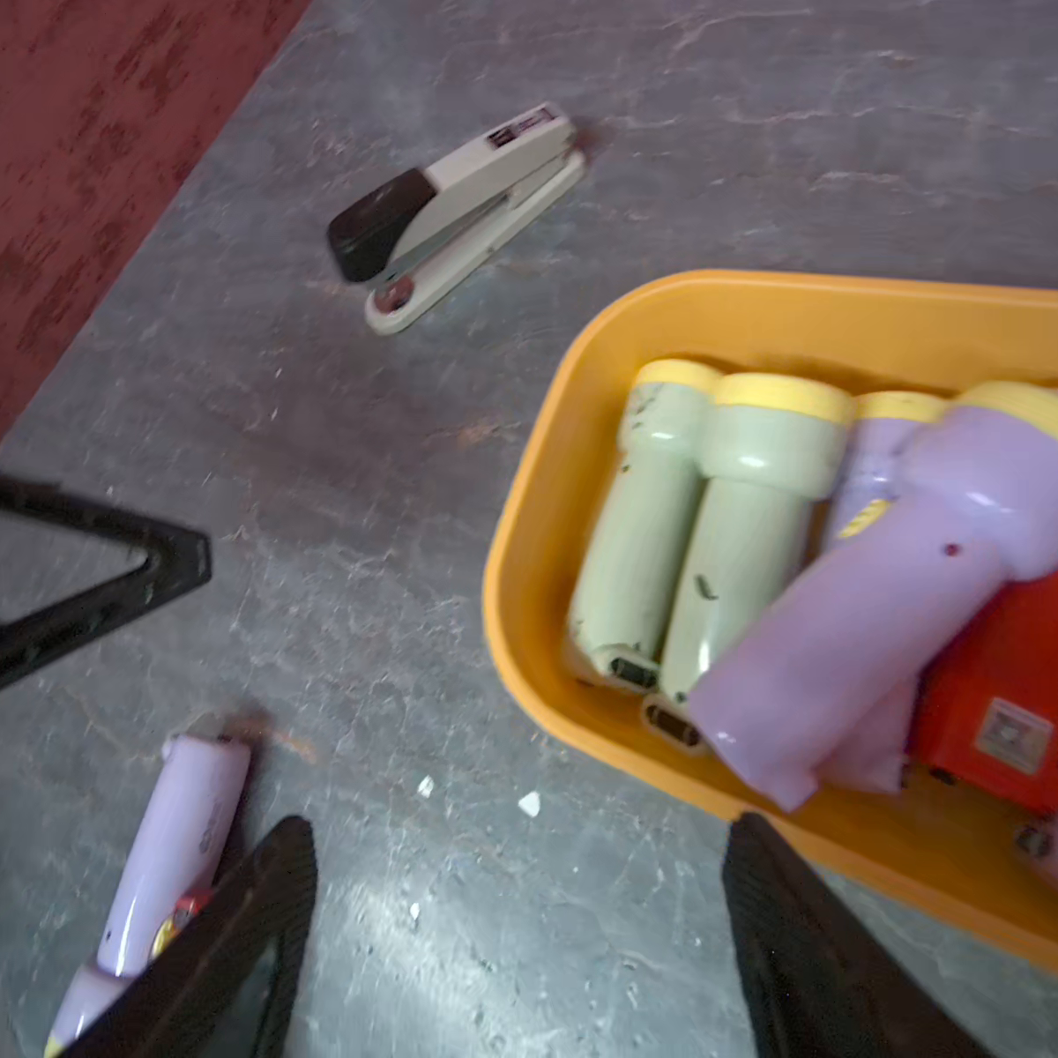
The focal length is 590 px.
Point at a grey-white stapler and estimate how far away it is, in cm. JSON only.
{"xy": [453, 210], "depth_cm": 32.6}
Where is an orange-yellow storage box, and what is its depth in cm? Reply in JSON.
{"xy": [526, 549], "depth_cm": 22.0}
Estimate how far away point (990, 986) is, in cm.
17.8
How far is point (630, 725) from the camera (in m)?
0.203
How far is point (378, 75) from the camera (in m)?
0.461
